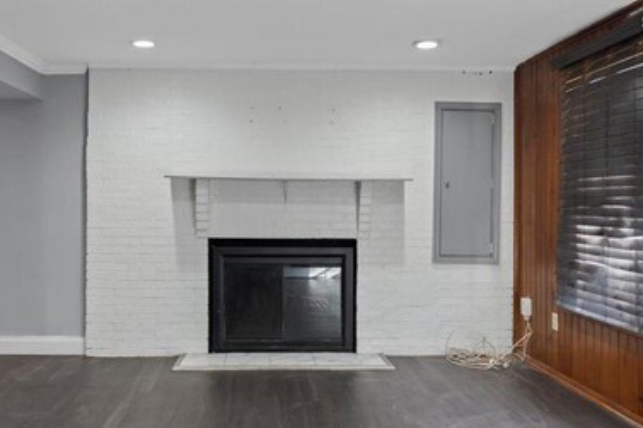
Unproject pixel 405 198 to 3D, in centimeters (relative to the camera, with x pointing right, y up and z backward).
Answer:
(66, 12, -506)

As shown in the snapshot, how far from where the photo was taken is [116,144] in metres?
4.90

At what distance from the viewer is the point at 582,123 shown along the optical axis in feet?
13.2

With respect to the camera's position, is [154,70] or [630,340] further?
[154,70]

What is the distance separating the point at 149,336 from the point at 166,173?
1.29 m

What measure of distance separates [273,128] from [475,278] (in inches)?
78.3

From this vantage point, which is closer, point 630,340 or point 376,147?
point 630,340

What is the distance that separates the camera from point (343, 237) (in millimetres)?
5044

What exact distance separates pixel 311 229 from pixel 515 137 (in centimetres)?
177

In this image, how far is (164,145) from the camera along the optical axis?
492cm

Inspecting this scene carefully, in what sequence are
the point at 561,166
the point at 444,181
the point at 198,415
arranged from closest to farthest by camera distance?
the point at 198,415, the point at 561,166, the point at 444,181

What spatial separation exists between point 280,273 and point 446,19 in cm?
227

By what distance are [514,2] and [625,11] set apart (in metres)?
0.65

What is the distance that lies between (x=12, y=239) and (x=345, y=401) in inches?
116

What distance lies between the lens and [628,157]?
354 cm

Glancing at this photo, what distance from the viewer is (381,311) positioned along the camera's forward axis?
5.03 metres

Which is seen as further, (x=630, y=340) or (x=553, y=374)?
(x=553, y=374)

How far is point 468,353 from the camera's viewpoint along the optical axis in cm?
497

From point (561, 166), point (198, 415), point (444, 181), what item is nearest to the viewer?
point (198, 415)

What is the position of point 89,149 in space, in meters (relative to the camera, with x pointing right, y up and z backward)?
(-1.82, 0.51, -4.88)

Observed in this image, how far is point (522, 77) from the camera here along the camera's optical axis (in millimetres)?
4999

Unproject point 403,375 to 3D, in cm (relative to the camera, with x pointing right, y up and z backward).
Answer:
(57, -114, -442)

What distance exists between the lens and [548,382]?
431 centimetres
